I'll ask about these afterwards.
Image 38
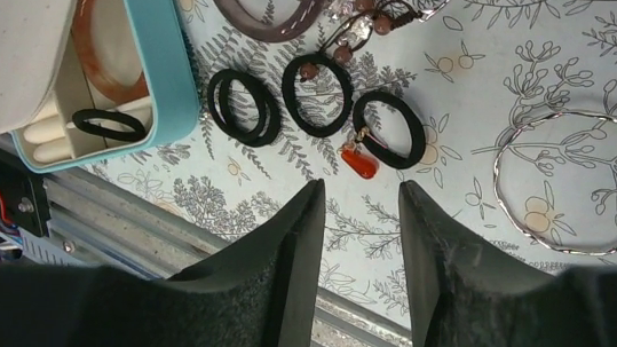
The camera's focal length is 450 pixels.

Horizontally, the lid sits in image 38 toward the left.
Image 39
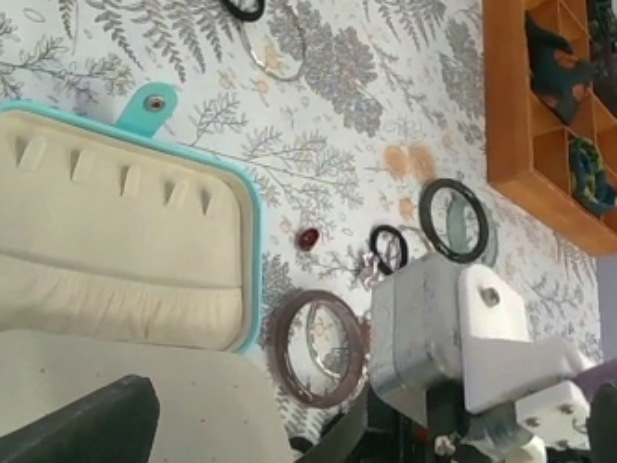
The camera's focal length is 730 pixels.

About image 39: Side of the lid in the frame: left.
